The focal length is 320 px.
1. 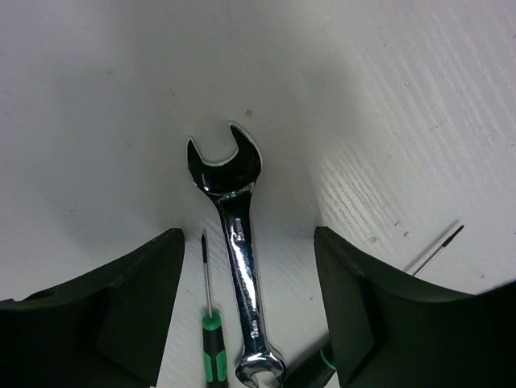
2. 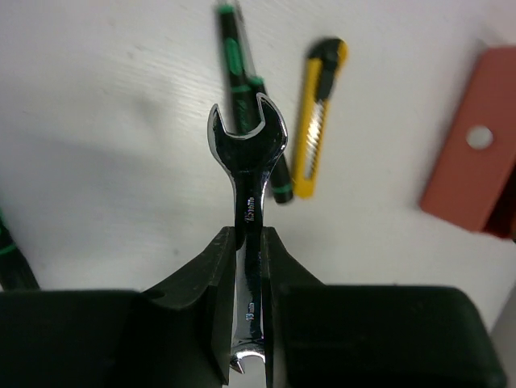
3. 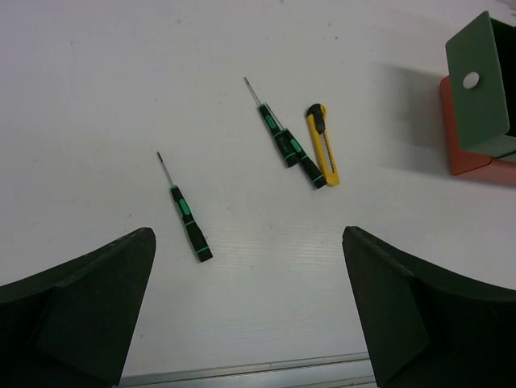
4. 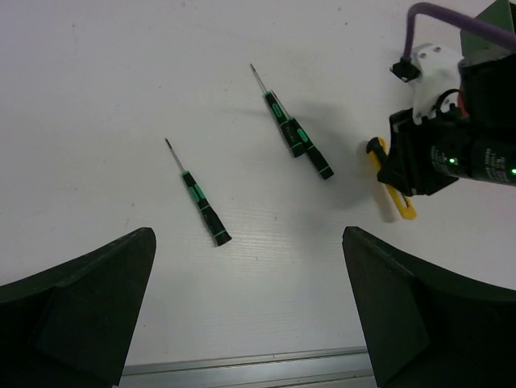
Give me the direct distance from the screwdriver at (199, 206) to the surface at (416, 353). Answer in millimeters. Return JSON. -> {"answer_mm": 309}
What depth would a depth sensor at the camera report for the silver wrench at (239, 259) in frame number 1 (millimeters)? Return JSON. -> {"answer_mm": 151}
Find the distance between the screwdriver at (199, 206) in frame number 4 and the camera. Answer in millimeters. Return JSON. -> {"answer_mm": 368}
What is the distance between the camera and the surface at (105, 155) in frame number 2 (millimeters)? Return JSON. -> {"answer_mm": 193}
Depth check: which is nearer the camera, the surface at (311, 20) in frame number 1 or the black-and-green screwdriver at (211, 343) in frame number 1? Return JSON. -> {"answer": "surface at (311, 20) in frame number 1"}
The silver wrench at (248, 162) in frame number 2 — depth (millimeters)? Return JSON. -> {"answer_mm": 129}
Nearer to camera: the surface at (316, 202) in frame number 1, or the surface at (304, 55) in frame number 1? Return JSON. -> {"answer": "surface at (304, 55) in frame number 1"}
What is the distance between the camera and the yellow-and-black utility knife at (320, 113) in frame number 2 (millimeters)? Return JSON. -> {"answer_mm": 254}
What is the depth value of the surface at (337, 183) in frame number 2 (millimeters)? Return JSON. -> {"answer_mm": 293}
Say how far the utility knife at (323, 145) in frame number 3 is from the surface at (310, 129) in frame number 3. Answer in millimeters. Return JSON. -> {"answer_mm": 30}
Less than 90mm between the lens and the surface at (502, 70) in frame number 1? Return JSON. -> {"answer": false}
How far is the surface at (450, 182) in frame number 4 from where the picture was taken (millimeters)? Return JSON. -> {"answer_mm": 355}
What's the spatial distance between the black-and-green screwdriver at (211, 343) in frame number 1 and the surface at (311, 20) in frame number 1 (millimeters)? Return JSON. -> {"answer_mm": 157}
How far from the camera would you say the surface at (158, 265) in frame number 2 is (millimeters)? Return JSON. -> {"answer_mm": 234}
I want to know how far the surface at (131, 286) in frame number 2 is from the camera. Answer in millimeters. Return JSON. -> {"answer_mm": 229}
